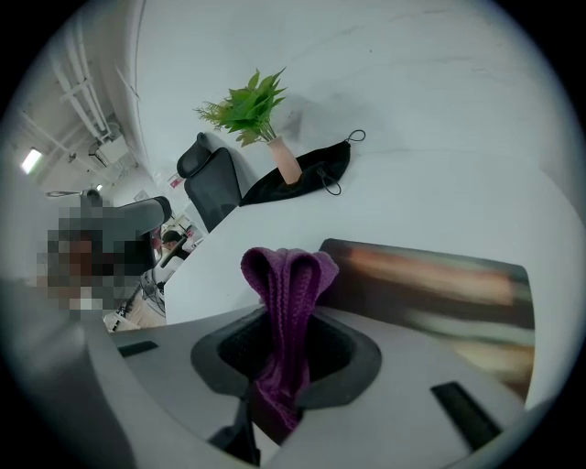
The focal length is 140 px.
### Camera distance of the point at (x=347, y=141) (cm)?
The depth of the point at (x=347, y=141) is 32.9cm.

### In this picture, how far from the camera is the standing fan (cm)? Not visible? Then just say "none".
none

### Point to a folded purple cloth, then give the depth in cm. Not visible? Then just say "none".
(x=285, y=276), 8.9cm

### Guess how far the point at (x=199, y=222) is from the lens. Measure in cm.
The point at (x=199, y=222) is at a depth of 123.7cm.

